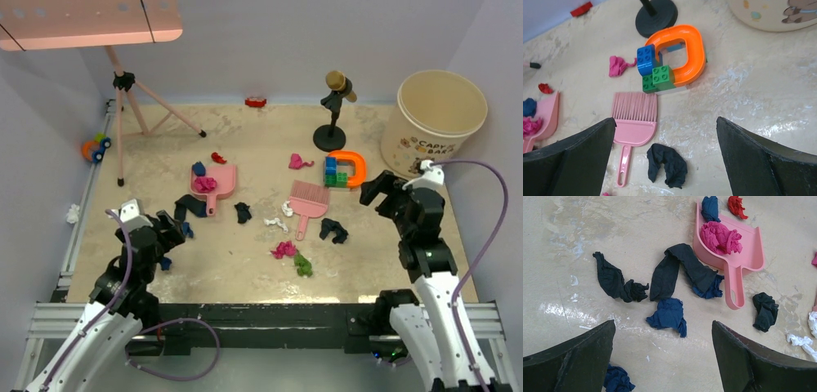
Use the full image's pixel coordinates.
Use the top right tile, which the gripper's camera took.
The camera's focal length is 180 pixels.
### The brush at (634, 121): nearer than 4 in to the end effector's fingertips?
Nope

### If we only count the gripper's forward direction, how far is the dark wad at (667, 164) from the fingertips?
4.9 cm

